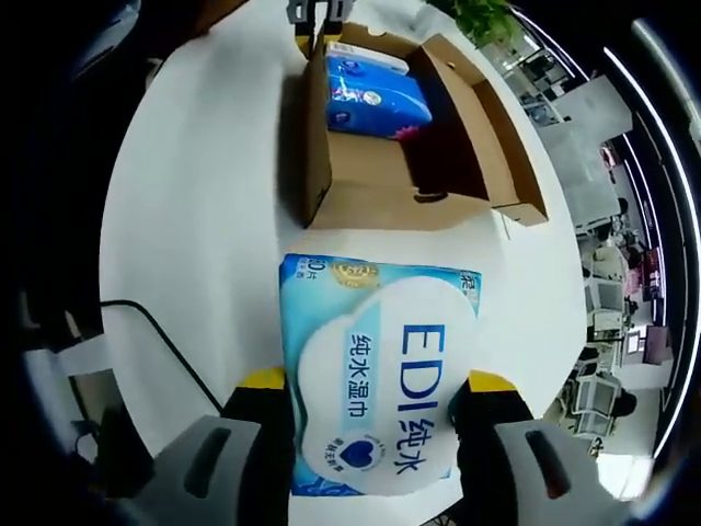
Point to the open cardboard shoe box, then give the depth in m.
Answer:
(385,203), 0.169 m

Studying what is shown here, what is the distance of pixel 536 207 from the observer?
264mm

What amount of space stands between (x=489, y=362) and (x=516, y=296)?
129 millimetres

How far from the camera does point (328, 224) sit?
0.661 feet

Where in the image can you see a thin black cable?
[165,340]

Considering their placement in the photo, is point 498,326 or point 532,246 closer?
point 498,326

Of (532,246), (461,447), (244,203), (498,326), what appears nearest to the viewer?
(461,447)

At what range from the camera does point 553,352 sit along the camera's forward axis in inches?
15.59

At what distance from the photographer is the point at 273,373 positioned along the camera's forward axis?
0.088 m

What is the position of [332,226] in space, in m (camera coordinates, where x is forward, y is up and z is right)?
(0.212, 0.038, -0.030)

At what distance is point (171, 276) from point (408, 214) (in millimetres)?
222

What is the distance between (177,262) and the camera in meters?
0.157

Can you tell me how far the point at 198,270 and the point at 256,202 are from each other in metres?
0.083

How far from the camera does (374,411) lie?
7.2 cm

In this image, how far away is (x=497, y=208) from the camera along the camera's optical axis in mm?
189

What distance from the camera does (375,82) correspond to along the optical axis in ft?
0.664

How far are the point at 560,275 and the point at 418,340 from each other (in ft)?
2.057

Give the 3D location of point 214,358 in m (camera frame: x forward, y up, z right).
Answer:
(0.158, -0.080, -0.130)

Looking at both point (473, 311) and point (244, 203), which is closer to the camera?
point (473, 311)
